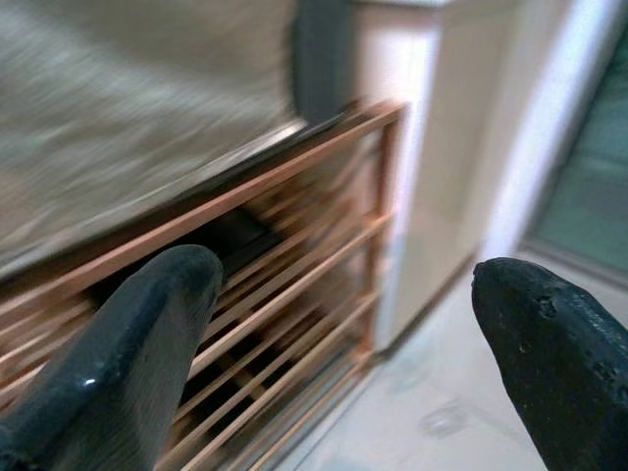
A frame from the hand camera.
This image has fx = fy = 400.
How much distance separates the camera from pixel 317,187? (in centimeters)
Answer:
That's 67.0 cm.
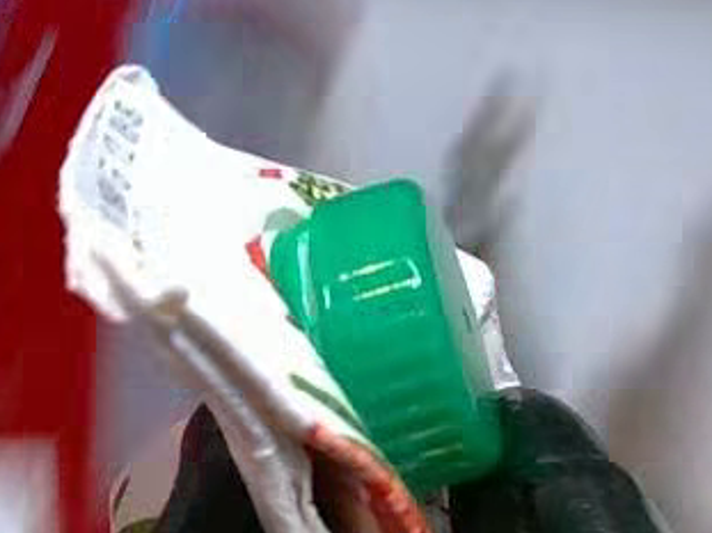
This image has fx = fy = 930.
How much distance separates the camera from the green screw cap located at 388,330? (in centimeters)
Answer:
That's 7.1 cm.
